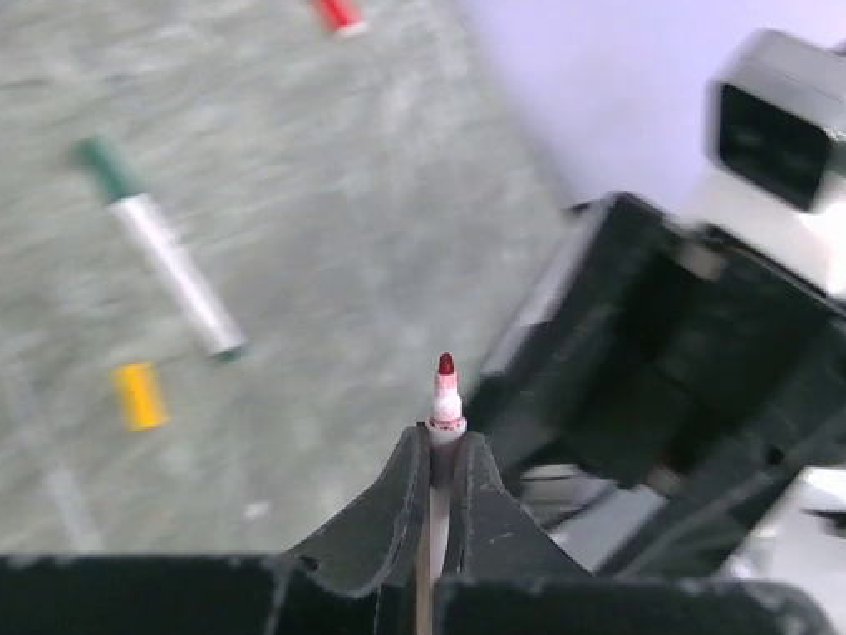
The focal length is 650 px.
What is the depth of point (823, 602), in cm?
106.3
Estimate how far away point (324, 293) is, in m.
0.404
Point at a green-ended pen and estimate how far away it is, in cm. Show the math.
Location: (142, 221)
Endpoints: (85, 140), (237, 356)
Span in the image = sqrt((237 - 85)^2 + (356 - 140)^2) = 264 px
Physical span: about 12.6 cm
Distance from the camera = focal length * physical span / span in the image = 650 * 12.6 / 264 = 31.0 cm
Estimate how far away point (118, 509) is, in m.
0.296
